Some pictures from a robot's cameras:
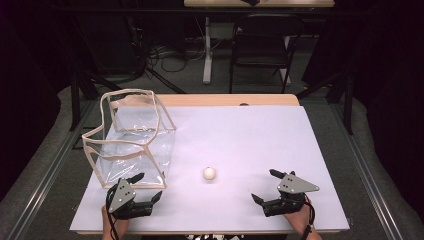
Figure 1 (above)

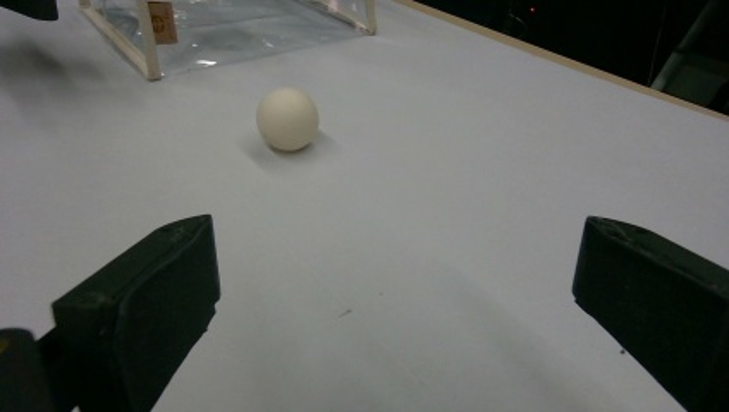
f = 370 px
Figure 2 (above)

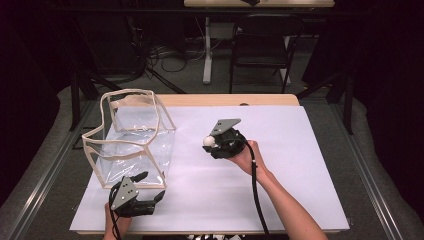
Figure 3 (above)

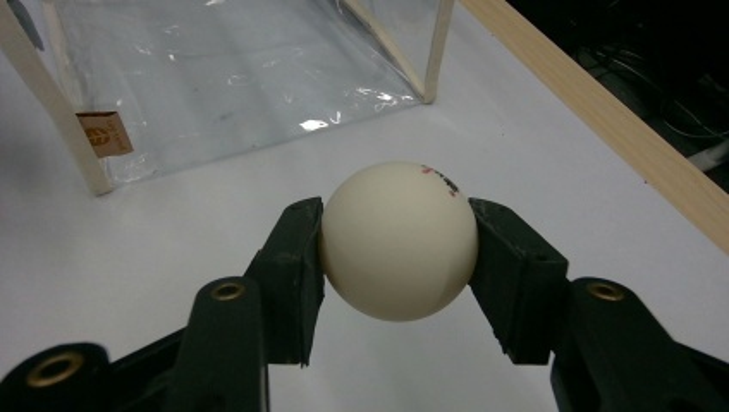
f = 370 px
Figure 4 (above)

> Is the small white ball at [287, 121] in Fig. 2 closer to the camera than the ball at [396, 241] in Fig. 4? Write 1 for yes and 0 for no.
0
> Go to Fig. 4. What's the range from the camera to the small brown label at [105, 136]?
Around 195 mm
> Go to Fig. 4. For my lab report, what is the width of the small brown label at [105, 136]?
Around 20 mm
